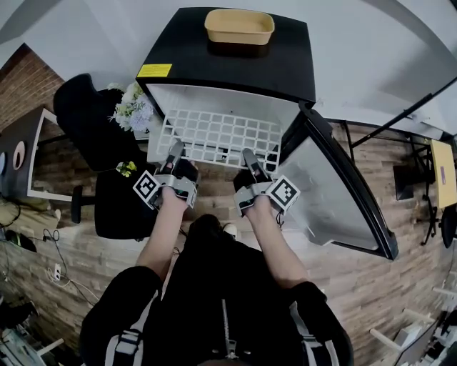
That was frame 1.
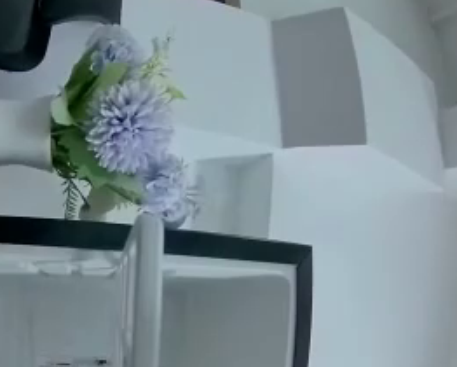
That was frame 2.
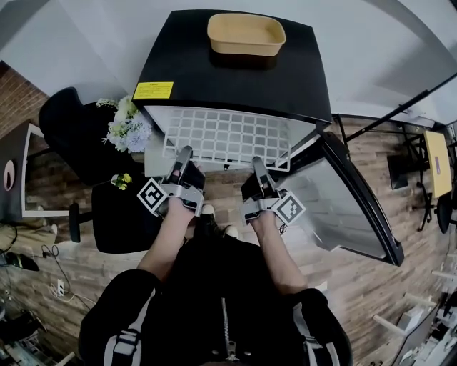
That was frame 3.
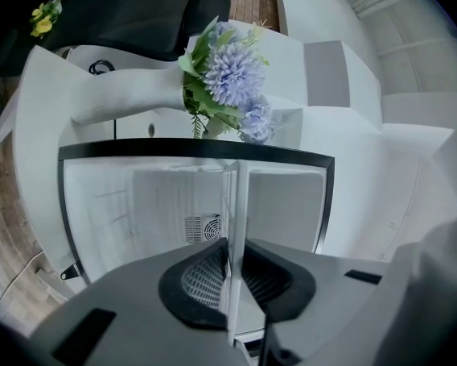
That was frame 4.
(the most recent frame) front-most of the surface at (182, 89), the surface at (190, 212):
the surface at (182, 89)
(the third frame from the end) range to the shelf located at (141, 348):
6 cm
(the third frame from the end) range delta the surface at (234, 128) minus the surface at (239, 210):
-15 cm
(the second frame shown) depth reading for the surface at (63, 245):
15 cm
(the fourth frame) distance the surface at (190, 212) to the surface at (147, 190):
13 cm
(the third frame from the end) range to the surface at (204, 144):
67 cm
